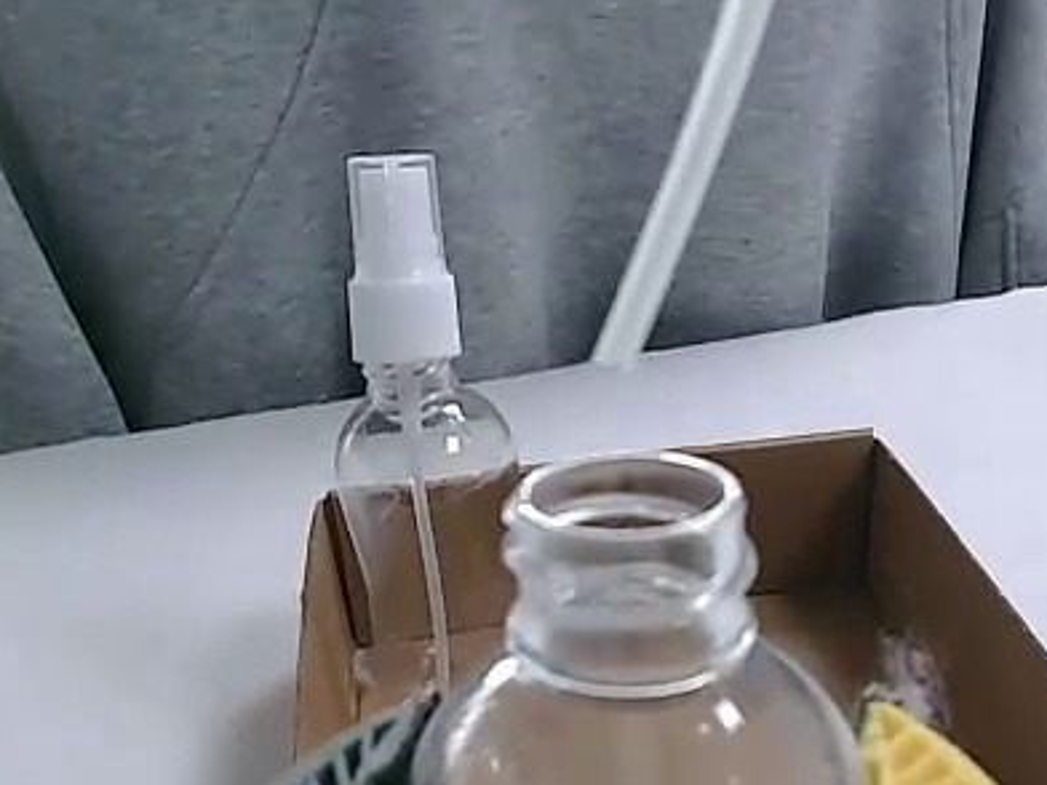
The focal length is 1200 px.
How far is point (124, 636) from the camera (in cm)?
38.5
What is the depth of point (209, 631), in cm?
38.4
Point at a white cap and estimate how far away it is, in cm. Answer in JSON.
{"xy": [404, 321], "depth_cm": 26.3}
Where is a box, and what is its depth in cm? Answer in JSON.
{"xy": [861, 556], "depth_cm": 38.6}
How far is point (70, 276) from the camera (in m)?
0.495
